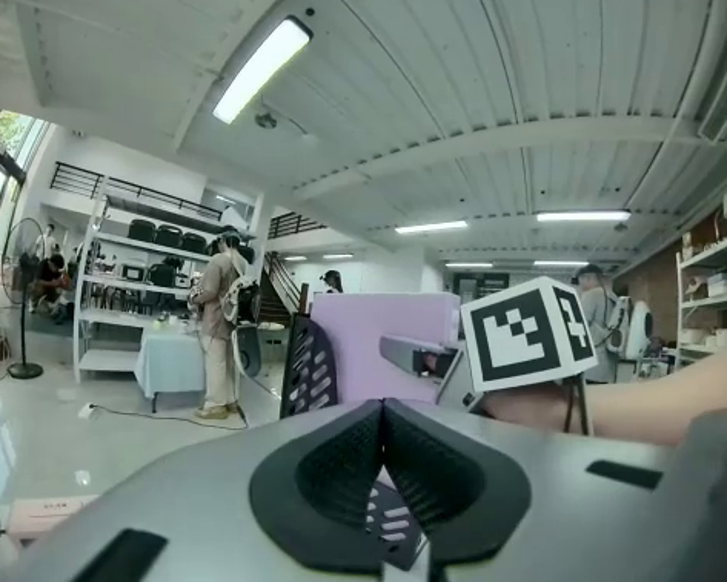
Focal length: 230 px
<question>How far is pixel (217, 111) from where the picture was taken?</question>
<answer>About 1.45 m.</answer>
<question>How far is pixel (186, 376) from where the picture was taken?</question>
<answer>About 1.63 m.</answer>
<question>How far is pixel (288, 203) from where the picture was taken?</question>
<answer>About 3.59 m.</answer>
